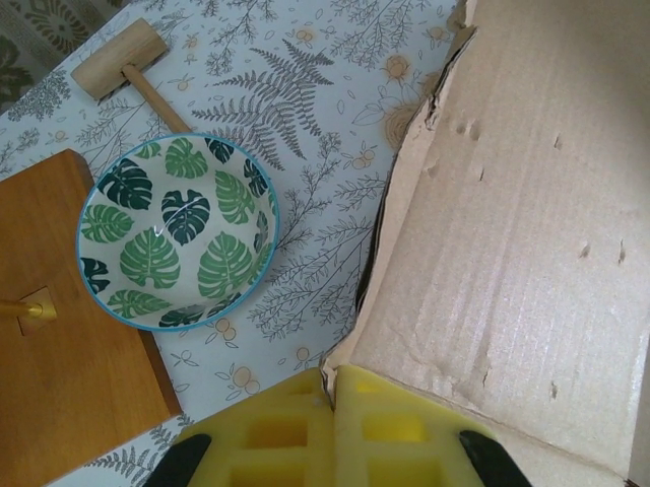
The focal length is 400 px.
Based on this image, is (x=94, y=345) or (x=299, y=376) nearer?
(x=299, y=376)

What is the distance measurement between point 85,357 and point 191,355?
6.6 centimetres

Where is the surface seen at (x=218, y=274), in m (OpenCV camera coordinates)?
(-0.074, 0.021, 0.269)

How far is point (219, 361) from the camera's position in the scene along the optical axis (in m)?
0.265

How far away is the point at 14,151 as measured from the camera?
0.318 meters

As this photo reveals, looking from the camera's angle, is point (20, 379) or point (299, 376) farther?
point (20, 379)

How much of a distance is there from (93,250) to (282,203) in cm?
12.5

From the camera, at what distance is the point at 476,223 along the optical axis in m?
0.154

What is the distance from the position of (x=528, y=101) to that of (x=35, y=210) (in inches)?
12.67

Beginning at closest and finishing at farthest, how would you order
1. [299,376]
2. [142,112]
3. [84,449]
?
[299,376] → [84,449] → [142,112]

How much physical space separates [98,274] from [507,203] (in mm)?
225

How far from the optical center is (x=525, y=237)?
0.161 metres

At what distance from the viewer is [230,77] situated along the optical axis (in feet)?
1.050

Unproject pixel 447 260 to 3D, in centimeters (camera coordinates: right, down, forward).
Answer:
(4.4, 0.6, 14.8)

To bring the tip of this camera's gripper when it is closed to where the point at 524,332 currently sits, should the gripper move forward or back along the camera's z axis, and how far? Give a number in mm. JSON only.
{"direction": "forward", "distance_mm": 61}

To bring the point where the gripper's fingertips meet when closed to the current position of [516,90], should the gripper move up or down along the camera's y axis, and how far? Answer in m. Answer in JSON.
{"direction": "up", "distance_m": 0.101}

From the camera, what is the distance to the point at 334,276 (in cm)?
27.4

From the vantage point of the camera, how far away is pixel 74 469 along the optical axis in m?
0.244

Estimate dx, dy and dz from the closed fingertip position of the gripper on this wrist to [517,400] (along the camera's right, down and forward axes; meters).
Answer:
(0.070, 0.025, 0.055)

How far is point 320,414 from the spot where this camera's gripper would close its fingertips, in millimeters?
25

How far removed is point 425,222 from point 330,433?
0.099m

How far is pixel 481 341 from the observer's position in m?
0.147

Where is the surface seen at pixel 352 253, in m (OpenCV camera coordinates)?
(0.017, 0.006, 0.277)

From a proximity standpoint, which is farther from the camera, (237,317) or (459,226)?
(237,317)

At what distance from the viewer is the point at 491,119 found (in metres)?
0.164

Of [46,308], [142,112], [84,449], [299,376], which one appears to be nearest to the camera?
[299,376]
